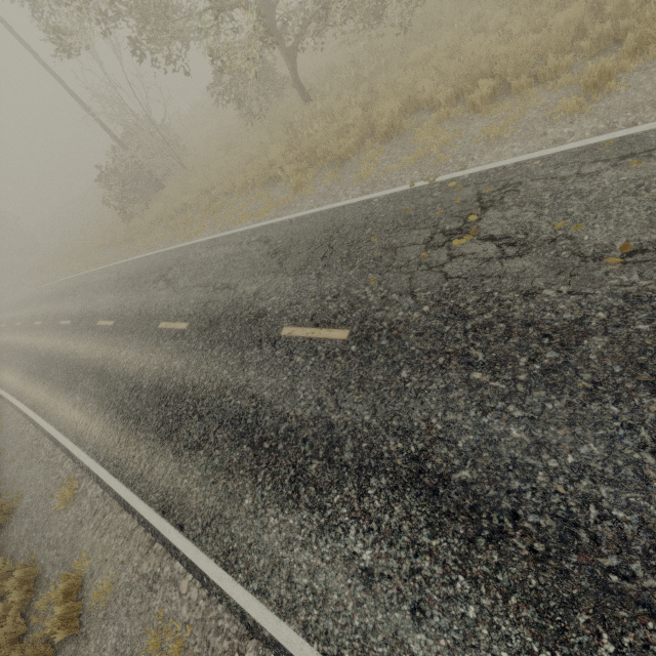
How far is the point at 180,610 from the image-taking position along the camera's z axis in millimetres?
4469

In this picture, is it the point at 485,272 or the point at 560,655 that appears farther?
the point at 485,272

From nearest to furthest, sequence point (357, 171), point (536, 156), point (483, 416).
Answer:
point (483, 416) → point (536, 156) → point (357, 171)

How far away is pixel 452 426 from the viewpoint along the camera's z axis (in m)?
3.62

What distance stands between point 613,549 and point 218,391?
18.5ft

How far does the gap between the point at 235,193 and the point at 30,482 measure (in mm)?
11024

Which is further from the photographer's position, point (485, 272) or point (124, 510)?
point (124, 510)

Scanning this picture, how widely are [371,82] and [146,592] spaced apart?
47.5ft

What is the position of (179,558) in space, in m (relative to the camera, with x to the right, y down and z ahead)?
(-2.18, 3.39, 4.84)

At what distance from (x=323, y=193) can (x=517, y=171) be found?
4972 millimetres

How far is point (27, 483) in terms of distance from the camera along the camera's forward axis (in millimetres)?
8945

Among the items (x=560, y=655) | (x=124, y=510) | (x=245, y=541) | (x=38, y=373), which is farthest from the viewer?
(x=38, y=373)

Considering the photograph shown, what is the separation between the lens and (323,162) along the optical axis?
990 cm

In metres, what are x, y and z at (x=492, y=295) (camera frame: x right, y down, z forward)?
(2.12, -0.42, 4.23)

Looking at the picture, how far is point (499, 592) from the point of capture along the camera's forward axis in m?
2.75

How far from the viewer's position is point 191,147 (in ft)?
76.0

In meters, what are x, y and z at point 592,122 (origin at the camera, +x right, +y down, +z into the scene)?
(4.24, -3.29, 5.25)

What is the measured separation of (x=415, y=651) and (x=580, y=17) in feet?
33.9

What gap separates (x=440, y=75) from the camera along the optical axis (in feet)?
29.9

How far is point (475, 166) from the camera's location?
605 centimetres

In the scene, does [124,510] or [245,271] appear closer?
[124,510]

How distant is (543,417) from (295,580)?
321 cm

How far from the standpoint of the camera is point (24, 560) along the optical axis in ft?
23.2
